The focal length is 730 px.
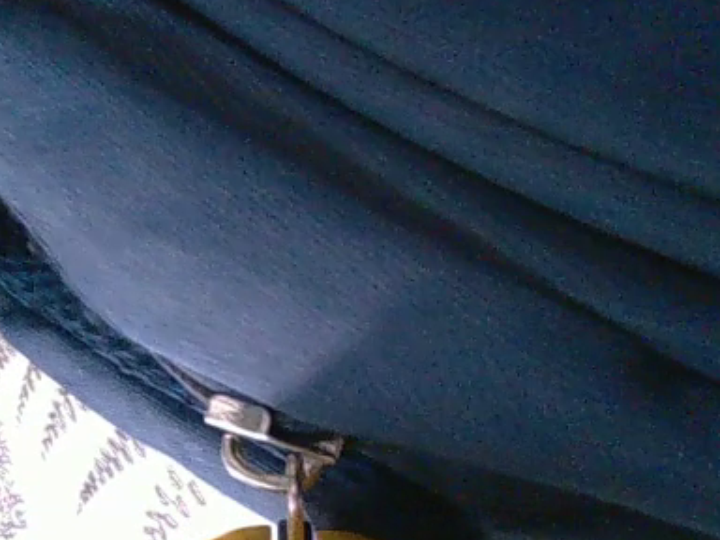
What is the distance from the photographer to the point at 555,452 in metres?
0.096

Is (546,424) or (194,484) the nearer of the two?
(546,424)

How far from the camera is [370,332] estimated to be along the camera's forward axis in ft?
0.322

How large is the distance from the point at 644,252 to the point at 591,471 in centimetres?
3.0

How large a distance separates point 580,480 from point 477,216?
0.037m

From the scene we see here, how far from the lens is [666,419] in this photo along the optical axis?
96 mm

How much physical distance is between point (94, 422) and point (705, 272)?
132mm

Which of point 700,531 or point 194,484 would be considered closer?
point 700,531

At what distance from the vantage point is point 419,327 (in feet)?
0.318

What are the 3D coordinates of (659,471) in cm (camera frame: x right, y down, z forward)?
(3.7, 2.5, 9.5)

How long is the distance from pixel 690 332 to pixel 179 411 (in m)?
0.079

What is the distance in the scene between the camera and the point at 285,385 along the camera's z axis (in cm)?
10.2

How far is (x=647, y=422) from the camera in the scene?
0.312 ft

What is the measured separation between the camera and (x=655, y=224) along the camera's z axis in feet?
0.325

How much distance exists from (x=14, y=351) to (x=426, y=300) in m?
0.132

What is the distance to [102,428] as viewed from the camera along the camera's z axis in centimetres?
16.6

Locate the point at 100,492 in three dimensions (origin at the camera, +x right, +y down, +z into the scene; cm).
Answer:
(-6.0, 5.2, 16.3)

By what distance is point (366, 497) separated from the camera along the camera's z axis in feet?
0.368

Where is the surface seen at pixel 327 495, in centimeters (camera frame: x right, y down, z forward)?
(-0.5, 3.5, 11.2)

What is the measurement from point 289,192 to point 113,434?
0.312 feet
